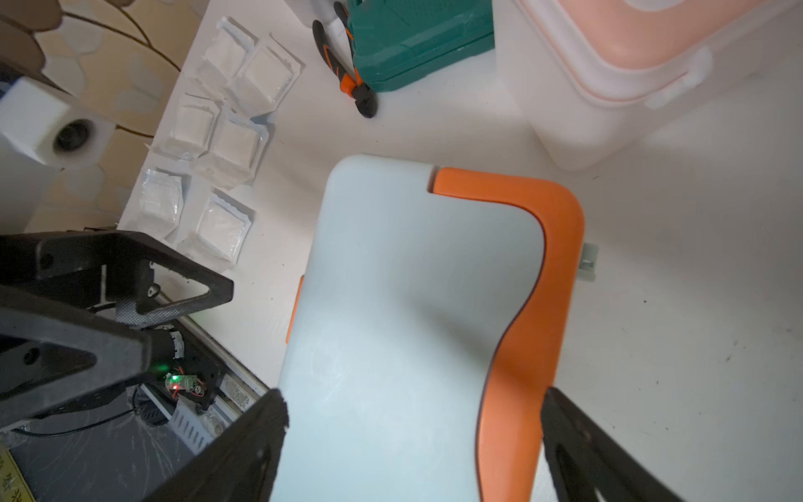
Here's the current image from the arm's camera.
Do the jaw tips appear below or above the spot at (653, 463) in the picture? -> In the picture, the jaw tips are above the spot at (653, 463).
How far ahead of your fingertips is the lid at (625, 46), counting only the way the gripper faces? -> 10.7 cm forward.
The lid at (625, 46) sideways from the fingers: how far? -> Looks like 10.8 cm right.
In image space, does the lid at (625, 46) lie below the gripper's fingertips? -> No.
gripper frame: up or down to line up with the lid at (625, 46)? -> It's up.
